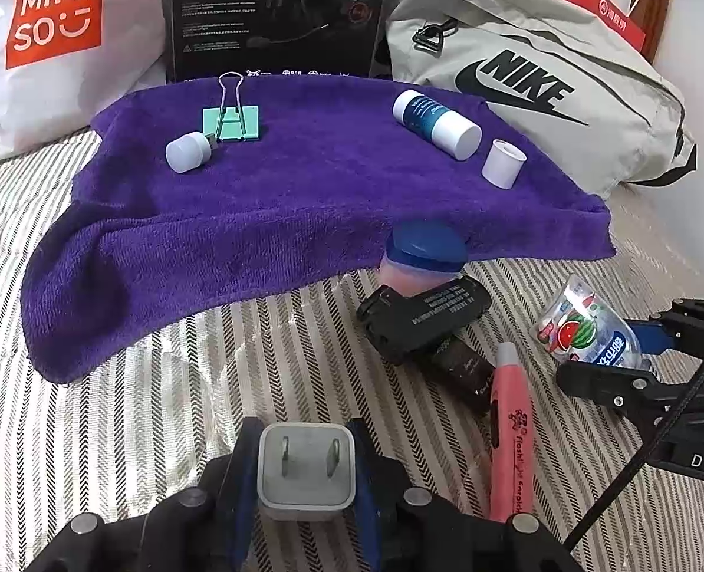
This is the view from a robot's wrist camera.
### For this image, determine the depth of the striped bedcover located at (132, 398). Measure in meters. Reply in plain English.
The striped bedcover located at (132, 398) is at a depth of 0.114 m.

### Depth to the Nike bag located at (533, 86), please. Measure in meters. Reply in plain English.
The Nike bag located at (533, 86) has a depth from the camera of 0.299 m.

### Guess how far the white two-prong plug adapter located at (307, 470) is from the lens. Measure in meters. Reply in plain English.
The depth at the white two-prong plug adapter located at (307, 470) is 0.089 m.

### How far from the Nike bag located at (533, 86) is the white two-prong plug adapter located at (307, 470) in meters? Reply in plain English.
Measured in 3D, the distance from the white two-prong plug adapter located at (307, 470) to the Nike bag located at (533, 86) is 0.391 m.

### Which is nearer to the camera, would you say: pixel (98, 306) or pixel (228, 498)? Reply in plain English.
Of pixel (98, 306) and pixel (228, 498), nearest the camera position is pixel (228, 498).

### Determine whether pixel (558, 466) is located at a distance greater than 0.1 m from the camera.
Yes.

